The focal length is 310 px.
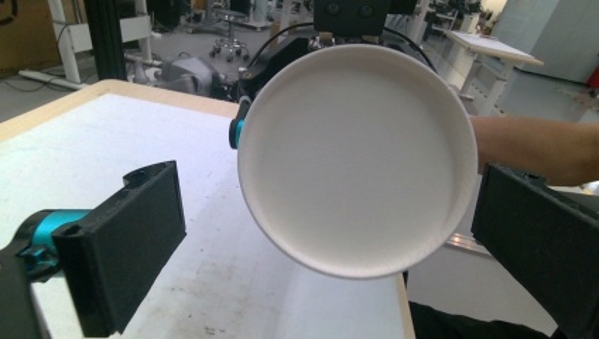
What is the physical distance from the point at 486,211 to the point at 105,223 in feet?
0.332

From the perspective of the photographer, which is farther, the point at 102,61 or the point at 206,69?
the point at 206,69

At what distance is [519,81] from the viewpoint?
4.812 metres

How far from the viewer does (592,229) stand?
2.45 inches

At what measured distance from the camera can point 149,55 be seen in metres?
2.677

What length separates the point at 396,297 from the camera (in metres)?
0.298

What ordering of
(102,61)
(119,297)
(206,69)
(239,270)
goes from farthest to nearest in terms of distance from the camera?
(206,69) > (102,61) > (239,270) > (119,297)

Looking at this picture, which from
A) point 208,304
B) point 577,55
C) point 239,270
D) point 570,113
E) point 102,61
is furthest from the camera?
point 577,55

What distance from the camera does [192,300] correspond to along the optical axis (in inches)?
10.18

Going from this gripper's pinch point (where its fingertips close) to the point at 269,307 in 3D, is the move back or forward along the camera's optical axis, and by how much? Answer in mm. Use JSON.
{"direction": "forward", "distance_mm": 153}

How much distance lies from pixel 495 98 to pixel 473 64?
0.626 m

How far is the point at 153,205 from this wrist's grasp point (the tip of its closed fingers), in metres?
0.059

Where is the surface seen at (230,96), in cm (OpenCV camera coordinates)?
(-46.1, -49.4, 210.8)

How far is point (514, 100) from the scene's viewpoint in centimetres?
395.2

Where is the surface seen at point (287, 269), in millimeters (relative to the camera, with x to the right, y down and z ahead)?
(-10, 100, 304)

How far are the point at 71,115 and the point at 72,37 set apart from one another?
6.140 ft

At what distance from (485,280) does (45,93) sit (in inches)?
99.96

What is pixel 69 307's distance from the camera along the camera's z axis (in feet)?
0.773

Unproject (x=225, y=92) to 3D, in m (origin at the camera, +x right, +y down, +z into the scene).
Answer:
(-0.501, -0.525, 2.112)

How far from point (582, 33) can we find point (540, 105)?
5.359 ft

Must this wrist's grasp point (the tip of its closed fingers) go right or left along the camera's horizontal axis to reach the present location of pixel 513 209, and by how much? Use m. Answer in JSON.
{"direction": "right", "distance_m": 0.048}

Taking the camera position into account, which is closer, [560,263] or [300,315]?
[560,263]

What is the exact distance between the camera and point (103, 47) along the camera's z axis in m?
1.214

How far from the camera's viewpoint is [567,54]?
4639 mm

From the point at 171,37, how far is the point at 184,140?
3.888 m

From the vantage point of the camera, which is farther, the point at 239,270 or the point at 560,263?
the point at 239,270

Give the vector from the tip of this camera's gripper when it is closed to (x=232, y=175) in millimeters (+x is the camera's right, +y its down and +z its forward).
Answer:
(-101, 4, 312)
